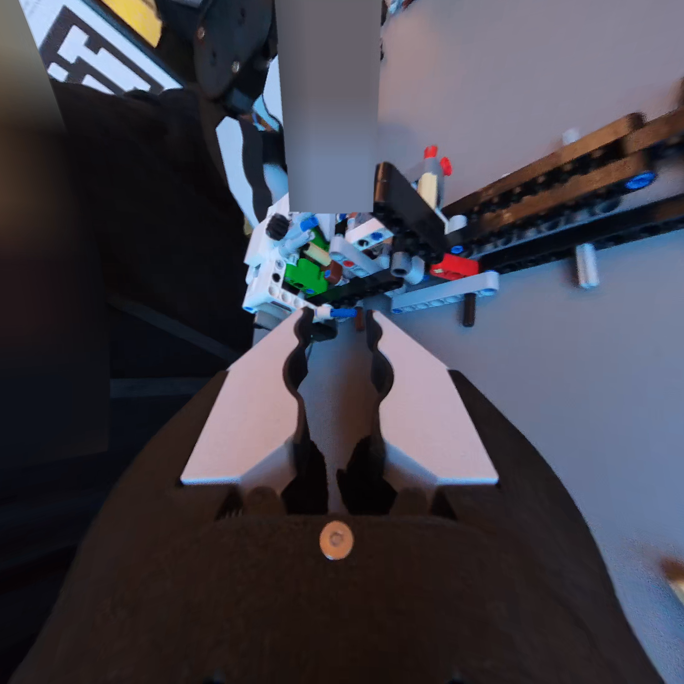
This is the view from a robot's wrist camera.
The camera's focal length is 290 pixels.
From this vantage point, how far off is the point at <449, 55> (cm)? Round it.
Approximately 20 centimeters.

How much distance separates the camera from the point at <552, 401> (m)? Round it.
Approximately 0.10 meters.

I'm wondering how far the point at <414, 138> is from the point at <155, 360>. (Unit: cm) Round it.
Approximately 27 centimeters.

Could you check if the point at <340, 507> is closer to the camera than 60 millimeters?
No.

